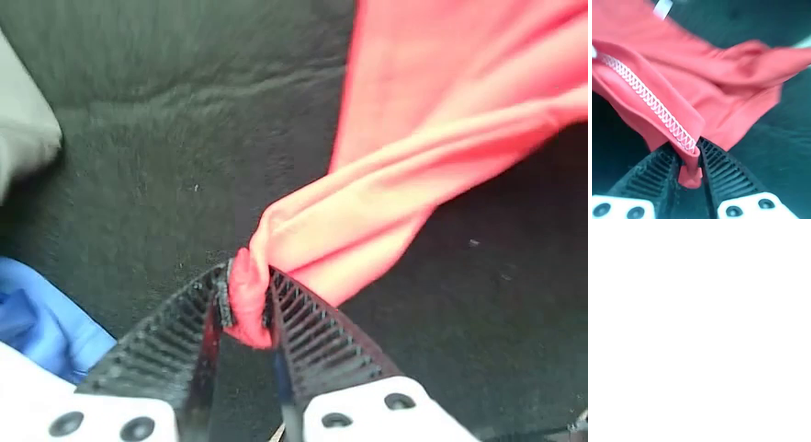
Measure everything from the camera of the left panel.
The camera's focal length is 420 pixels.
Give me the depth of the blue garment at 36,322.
About 226 millimetres
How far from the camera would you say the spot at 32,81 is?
About 206 millimetres
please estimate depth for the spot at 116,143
About 215 millimetres
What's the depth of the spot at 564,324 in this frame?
About 245 millimetres
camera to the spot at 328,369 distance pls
About 88 millimetres
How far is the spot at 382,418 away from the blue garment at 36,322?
About 215 millimetres
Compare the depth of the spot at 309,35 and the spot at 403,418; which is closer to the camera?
The spot at 403,418
